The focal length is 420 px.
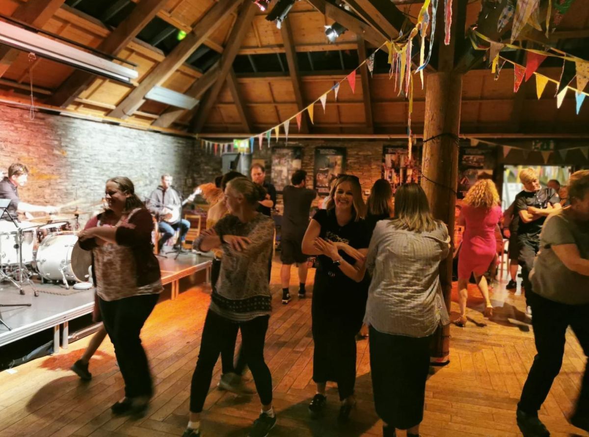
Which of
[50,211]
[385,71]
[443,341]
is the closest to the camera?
[443,341]

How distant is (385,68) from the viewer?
8195 mm

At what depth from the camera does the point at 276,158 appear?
403 inches

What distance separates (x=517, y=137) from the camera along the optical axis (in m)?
8.37

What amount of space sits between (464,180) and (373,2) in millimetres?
6847

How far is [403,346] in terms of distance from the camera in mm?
1998

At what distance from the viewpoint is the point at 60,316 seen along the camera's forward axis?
3676 mm

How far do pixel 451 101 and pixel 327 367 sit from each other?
225 centimetres

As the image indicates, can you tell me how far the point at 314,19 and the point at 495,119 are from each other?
4.17 meters

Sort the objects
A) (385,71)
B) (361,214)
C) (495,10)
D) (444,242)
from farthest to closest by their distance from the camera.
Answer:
(385,71), (495,10), (361,214), (444,242)

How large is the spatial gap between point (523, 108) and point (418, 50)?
6.12 metres

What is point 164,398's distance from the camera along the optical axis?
2.81 metres

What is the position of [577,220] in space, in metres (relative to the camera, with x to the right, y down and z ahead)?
(1.50, 0.01, 2.22)

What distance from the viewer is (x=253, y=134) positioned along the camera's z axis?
10.1 meters

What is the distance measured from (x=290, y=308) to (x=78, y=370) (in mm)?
2460

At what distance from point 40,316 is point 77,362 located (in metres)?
0.86

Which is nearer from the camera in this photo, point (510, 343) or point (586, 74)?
point (586, 74)

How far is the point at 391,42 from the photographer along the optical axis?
3312 millimetres

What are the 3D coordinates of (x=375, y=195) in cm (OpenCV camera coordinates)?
(59, -17, 307)

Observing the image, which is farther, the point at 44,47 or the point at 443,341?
the point at 44,47

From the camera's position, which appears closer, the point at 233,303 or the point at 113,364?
the point at 233,303

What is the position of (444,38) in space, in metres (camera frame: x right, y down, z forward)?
(1.13, -1.36, 3.14)

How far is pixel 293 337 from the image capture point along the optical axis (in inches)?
158
